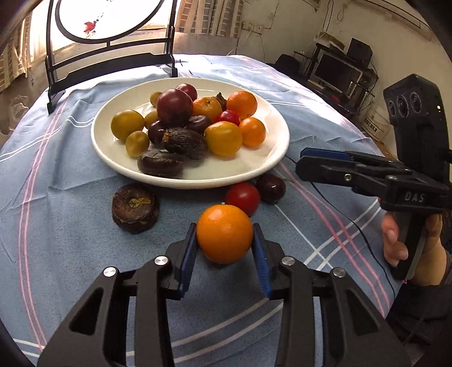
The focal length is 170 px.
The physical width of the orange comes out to 4 centimetres.
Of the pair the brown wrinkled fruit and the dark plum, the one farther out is the dark plum.
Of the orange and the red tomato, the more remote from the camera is the red tomato.
